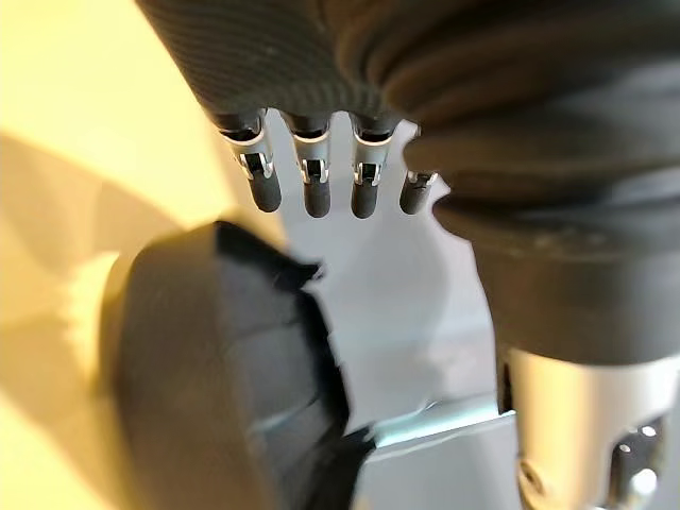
The scene depth at the surface at (536, 427) is 5.9 cm.
Depth-wise, the surface at (126, 252) exceeds the surface at (577, 116) by 9.0 cm.
In camera coordinates, the surface at (130, 181) has a depth of 14.8 cm.
From where the picture was taken, the surface at (153, 453) is about 9.0 cm away.
The depth of the surface at (585, 281) is 4.7 cm.
Looking through the camera, the surface at (24, 31) is about 11.2 cm away.
